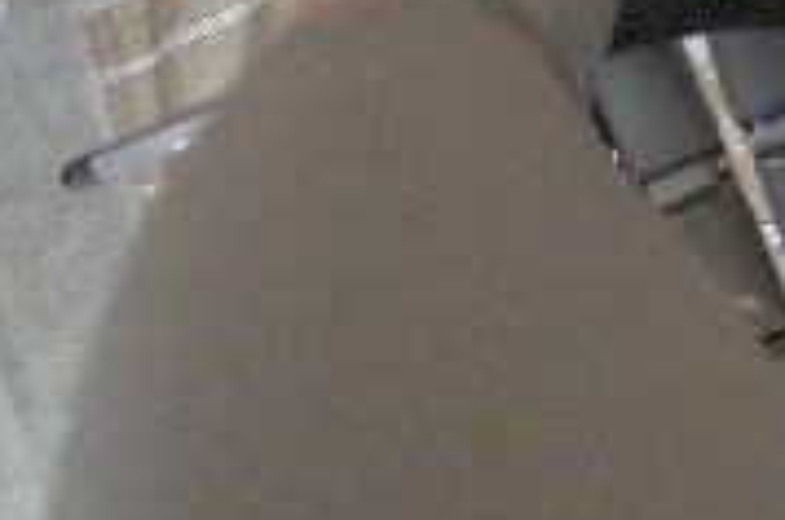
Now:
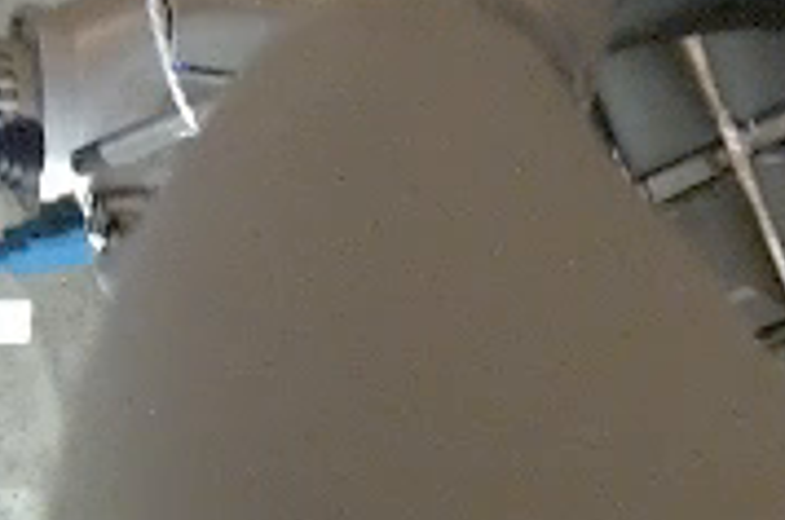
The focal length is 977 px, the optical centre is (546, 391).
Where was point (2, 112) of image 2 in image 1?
moved
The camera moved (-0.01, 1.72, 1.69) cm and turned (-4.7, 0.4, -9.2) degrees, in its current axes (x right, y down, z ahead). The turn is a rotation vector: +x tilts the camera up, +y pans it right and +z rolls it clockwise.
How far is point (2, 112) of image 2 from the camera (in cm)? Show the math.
Match in image 1: it moved, so can't triangulate
Depth by eye: about 26.9 cm
